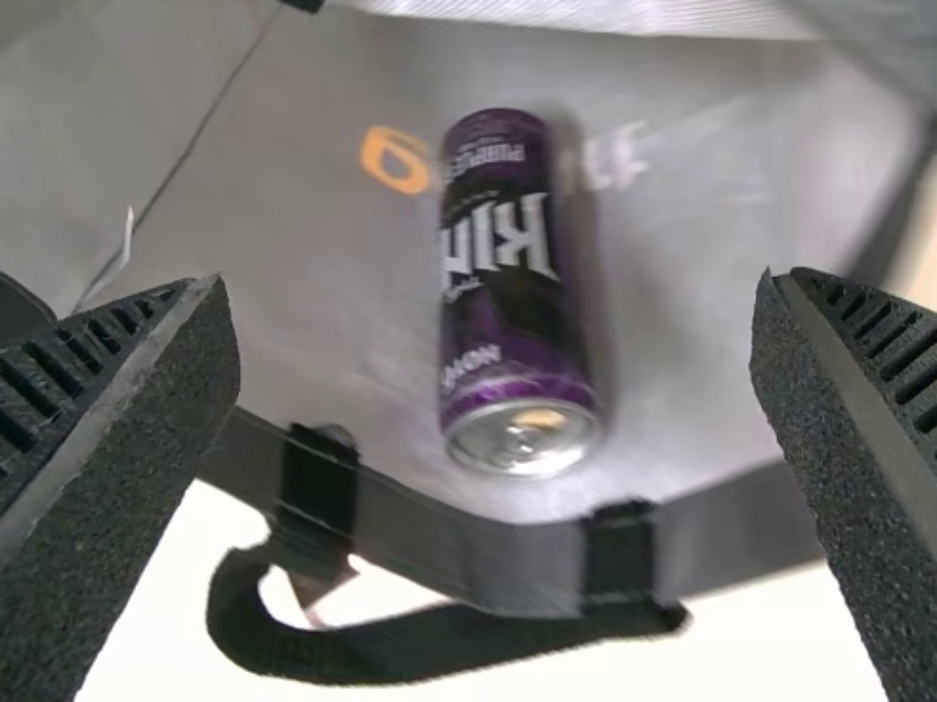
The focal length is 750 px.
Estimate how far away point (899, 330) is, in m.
0.093
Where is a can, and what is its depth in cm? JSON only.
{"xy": [520, 409], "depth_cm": 24.5}
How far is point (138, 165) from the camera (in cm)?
24.2
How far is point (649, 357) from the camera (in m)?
0.278
